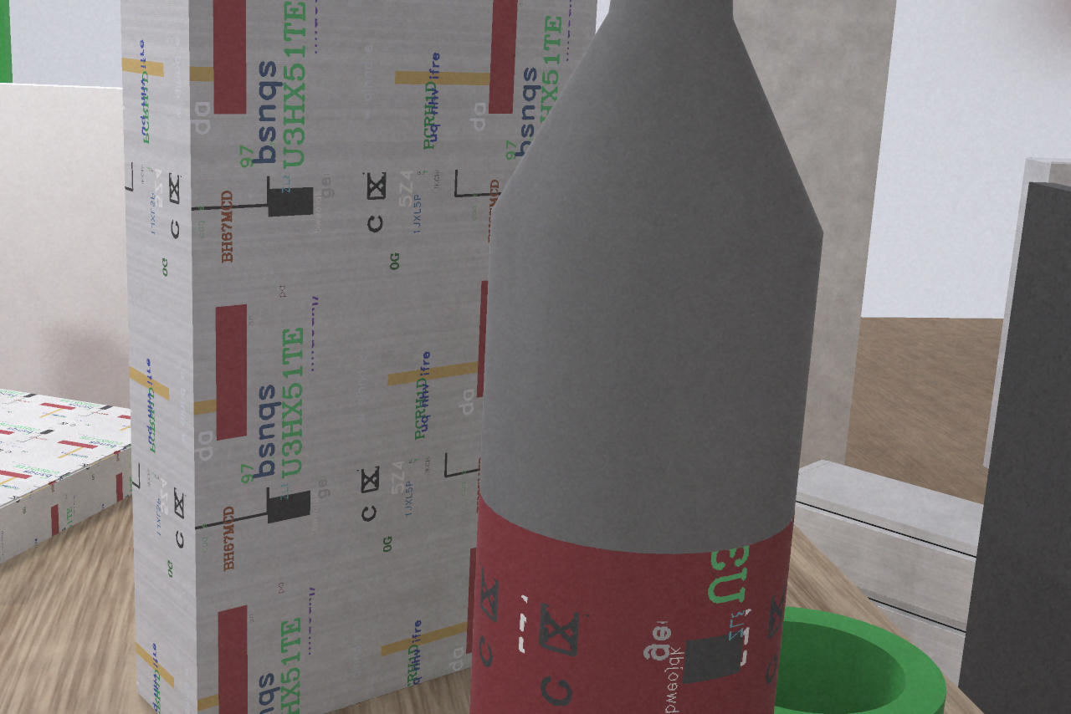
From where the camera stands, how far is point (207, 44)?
455mm

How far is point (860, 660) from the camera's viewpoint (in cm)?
53.9

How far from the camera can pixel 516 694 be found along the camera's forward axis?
0.36 m

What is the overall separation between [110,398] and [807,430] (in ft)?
7.29

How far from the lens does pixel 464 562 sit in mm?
581

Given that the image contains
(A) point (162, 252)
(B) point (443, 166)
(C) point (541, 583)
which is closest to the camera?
(C) point (541, 583)

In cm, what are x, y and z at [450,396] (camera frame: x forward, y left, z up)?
(55.6, 3.5, -1.7)

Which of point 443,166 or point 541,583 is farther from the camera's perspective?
point 443,166

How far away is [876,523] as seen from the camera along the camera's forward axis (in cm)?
179.1

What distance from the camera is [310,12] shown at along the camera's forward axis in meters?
0.48

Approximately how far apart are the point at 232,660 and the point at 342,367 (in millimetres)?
121

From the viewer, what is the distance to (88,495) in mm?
745

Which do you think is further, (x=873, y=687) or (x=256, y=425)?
(x=873, y=687)

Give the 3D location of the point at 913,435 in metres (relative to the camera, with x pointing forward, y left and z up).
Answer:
(4.031, -1.140, -0.236)

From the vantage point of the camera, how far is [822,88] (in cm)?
297.4

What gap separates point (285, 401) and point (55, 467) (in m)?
0.29

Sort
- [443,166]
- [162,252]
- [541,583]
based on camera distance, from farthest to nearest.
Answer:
1. [443,166]
2. [162,252]
3. [541,583]

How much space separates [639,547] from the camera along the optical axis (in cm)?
33.2

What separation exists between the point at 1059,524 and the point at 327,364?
0.67 meters

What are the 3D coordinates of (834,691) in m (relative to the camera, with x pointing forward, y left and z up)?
(0.550, -0.123, -0.138)

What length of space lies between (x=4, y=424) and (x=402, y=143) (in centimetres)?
41.5

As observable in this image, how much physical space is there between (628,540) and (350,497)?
225mm
